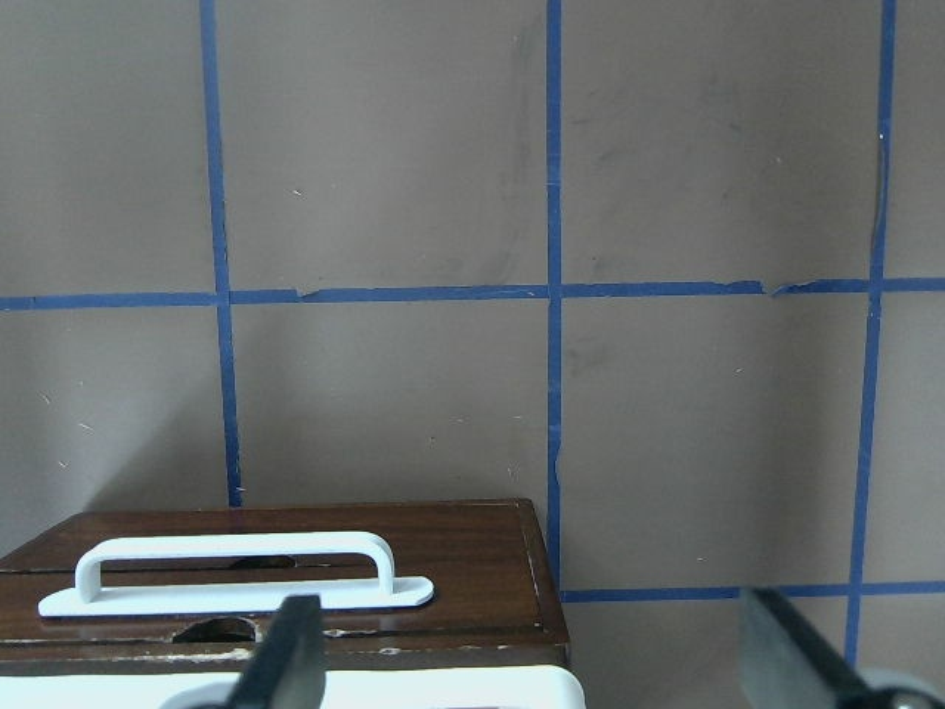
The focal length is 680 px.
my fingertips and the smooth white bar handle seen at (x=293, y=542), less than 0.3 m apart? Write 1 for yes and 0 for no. 1
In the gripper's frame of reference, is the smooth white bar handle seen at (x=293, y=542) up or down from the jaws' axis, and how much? 0.062 m down
